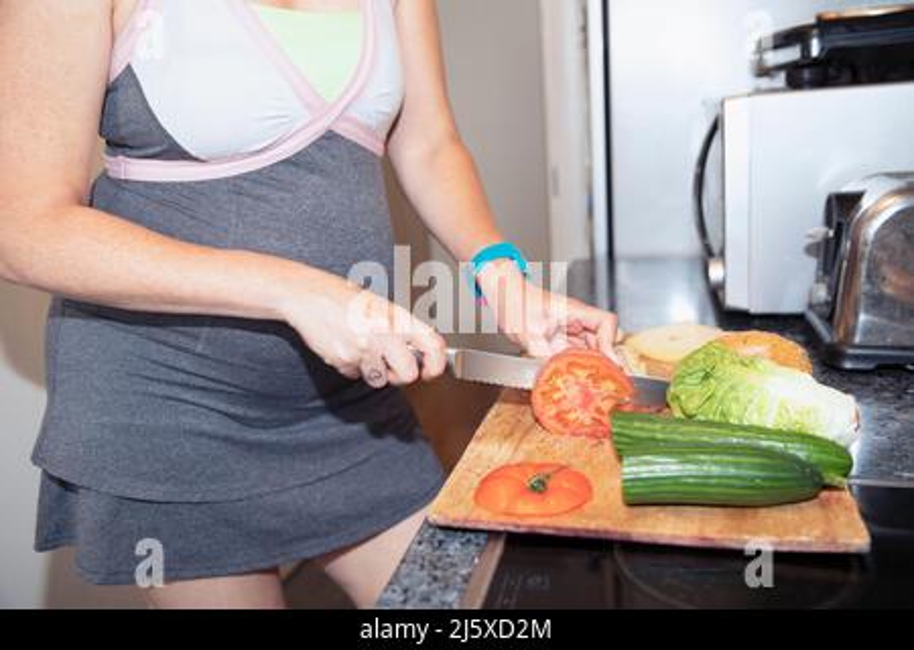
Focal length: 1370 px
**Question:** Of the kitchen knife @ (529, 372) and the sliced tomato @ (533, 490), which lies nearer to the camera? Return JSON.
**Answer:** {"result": "sliced tomato"}

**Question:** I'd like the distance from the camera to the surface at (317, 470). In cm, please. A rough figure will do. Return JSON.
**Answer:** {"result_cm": 117}

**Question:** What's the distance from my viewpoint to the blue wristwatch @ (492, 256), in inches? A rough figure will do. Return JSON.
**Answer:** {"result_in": 48}

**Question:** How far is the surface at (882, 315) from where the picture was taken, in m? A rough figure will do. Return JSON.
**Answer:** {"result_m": 1.17}

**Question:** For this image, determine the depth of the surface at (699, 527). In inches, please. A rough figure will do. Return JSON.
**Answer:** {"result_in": 35}

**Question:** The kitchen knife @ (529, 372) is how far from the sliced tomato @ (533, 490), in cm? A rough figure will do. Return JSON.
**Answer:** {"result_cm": 18}

